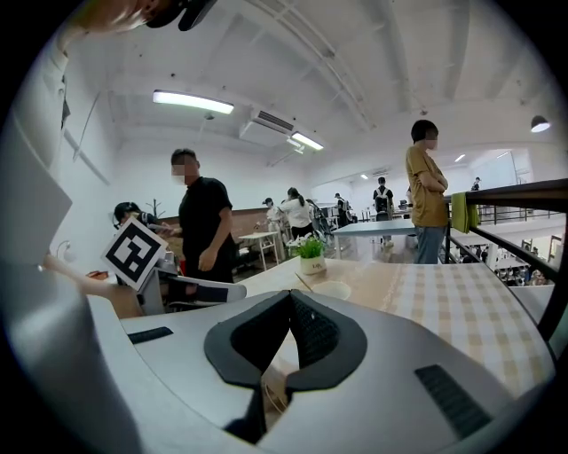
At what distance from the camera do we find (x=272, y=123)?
78.44 inches

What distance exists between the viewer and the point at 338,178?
400.2 centimetres

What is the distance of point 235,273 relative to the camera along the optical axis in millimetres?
2577

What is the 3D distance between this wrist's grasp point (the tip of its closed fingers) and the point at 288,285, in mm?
450

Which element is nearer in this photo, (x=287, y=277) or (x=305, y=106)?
(x=287, y=277)

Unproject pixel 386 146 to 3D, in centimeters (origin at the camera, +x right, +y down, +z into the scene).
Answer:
(258.2, -203.6, 271.4)

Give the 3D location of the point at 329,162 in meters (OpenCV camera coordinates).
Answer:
(1.368, -2.011, 3.993)

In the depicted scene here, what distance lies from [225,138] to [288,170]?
2.12 metres

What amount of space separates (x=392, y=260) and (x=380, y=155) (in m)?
2.79

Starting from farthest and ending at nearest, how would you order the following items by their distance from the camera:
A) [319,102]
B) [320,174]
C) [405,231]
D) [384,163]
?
[320,174] > [384,163] > [319,102] > [405,231]

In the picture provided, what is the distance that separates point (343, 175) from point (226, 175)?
3324 mm

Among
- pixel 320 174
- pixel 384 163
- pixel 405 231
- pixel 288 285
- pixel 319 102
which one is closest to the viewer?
pixel 288 285

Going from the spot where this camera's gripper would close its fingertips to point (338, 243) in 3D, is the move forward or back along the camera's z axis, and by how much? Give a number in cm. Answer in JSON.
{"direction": "forward", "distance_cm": 143.9}

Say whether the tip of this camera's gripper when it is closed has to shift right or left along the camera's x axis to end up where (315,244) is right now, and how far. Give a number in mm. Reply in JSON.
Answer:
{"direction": "right", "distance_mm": 129}

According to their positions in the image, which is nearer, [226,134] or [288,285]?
[288,285]

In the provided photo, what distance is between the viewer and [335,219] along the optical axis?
462.0 centimetres

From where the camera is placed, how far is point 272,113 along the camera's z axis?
1.92 metres

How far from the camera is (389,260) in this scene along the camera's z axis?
6.012 feet

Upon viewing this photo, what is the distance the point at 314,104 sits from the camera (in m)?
2.14

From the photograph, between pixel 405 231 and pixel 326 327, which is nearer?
pixel 326 327

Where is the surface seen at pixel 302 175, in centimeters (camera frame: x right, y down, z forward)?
(51.8, -174.6, 451.4)

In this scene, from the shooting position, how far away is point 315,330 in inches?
2.81

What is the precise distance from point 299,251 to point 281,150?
12.337ft

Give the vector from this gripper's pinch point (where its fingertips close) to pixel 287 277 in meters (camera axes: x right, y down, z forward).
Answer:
(0.009, 0.188, 0.480)

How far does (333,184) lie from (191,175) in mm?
4669

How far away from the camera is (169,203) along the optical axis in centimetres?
208.1

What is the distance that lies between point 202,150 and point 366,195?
500.6 centimetres
